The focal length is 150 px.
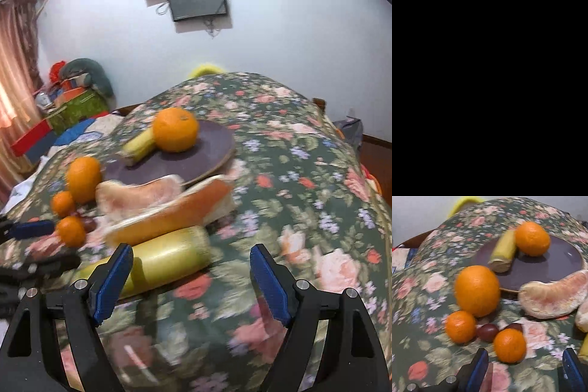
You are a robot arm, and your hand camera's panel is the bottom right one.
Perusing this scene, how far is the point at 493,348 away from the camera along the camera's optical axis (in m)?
0.139

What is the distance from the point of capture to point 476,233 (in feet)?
1.533

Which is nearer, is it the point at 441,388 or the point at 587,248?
the point at 441,388

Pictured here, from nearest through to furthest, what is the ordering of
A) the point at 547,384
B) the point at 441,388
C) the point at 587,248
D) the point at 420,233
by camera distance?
the point at 441,388, the point at 547,384, the point at 587,248, the point at 420,233

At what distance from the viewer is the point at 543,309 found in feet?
0.530

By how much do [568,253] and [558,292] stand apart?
0.429ft

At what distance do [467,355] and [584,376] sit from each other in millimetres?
121

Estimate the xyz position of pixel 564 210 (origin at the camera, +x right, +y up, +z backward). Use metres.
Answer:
(0.787, 1.024, -1.336)

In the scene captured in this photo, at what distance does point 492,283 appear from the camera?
165 millimetres

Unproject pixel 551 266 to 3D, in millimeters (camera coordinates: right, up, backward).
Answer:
(105, 51, -235)

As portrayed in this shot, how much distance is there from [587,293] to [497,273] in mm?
142

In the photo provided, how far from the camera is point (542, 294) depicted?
0.530 ft

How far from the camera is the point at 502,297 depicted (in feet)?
0.673

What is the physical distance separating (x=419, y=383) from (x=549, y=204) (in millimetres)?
1735

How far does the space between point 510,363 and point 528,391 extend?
0.036 metres

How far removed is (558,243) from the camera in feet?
0.878

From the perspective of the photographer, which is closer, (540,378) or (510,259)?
(540,378)

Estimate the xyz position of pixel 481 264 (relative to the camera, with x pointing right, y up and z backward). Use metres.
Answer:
(-0.016, 0.050, -0.246)

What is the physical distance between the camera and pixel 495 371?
0.130 meters

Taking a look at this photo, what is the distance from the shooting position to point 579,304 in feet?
0.516

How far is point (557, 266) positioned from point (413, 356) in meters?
0.258

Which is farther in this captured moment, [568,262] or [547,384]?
[568,262]

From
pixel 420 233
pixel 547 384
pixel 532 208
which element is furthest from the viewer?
pixel 420 233
